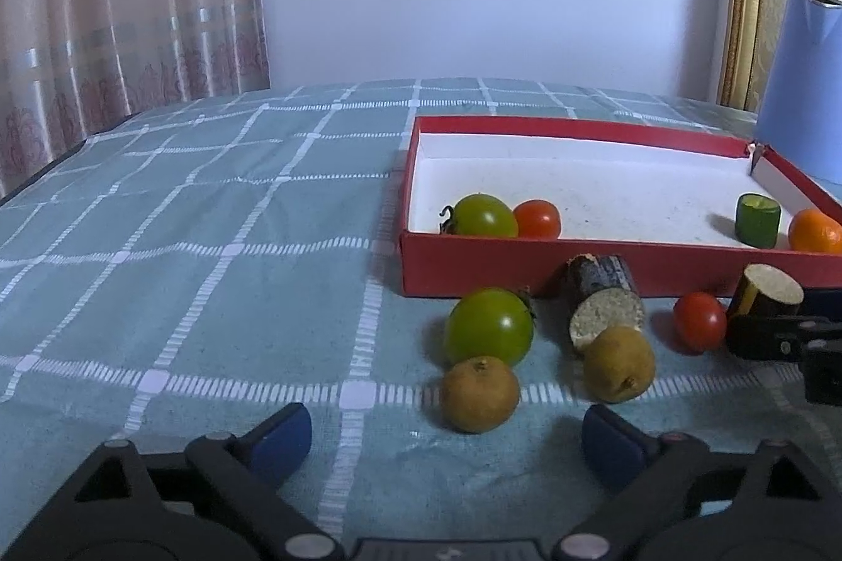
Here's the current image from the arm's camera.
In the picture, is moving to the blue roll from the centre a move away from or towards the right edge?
Towards.
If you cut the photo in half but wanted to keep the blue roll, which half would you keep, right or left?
Right.
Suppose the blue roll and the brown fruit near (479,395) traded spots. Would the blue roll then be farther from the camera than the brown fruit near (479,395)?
No.
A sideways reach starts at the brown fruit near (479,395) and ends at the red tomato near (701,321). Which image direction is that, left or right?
Right.
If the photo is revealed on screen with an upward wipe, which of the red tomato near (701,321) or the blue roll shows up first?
The red tomato.
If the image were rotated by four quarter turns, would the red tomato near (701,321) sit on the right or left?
Right.
